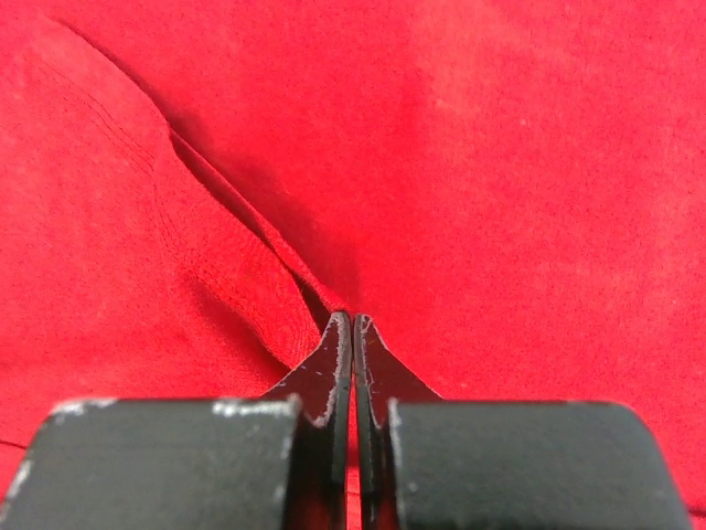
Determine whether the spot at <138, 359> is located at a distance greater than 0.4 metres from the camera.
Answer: No.
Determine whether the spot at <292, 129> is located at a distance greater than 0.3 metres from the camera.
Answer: No.
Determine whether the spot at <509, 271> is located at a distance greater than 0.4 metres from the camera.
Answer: No.
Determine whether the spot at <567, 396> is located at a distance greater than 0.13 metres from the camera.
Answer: Yes.
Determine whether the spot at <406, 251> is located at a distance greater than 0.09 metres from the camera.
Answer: Yes.
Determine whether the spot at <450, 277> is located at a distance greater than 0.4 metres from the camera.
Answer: No.
